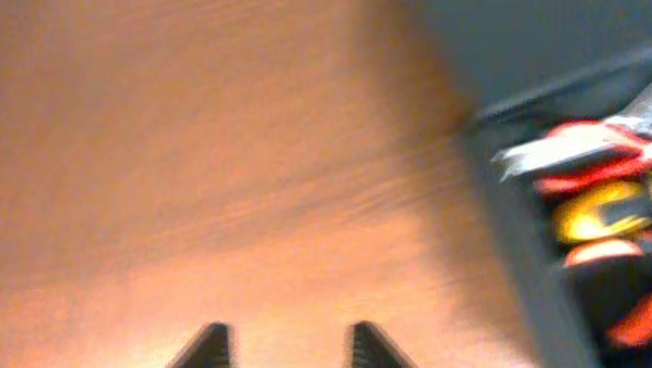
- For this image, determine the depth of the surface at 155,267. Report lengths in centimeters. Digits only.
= 36.5
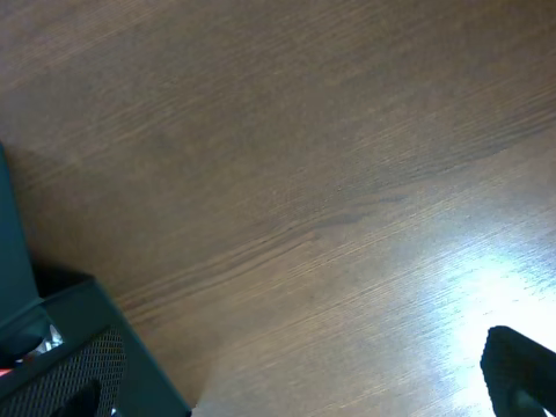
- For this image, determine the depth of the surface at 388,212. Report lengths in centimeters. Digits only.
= 38.3
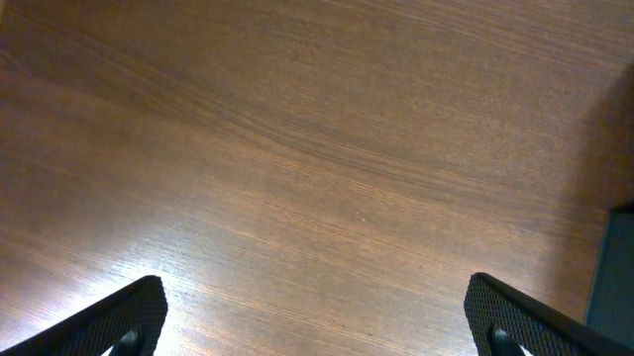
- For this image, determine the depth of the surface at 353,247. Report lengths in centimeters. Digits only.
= 34.9
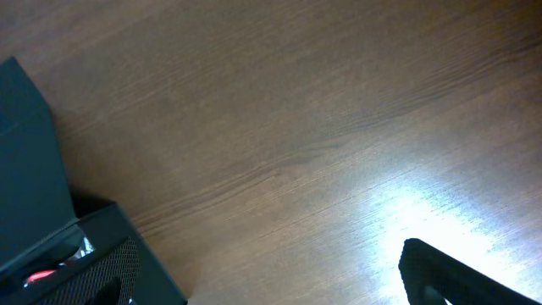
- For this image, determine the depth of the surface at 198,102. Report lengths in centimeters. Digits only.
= 38.2
